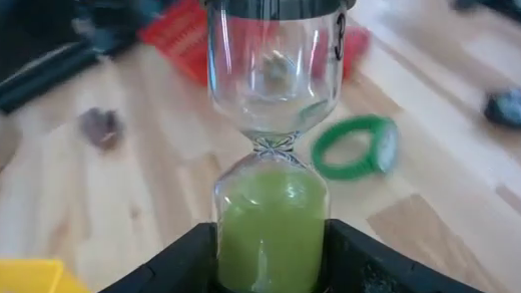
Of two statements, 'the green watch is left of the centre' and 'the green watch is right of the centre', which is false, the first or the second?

the first

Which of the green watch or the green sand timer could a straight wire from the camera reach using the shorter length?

the green sand timer

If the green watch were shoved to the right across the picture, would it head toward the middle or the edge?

the edge

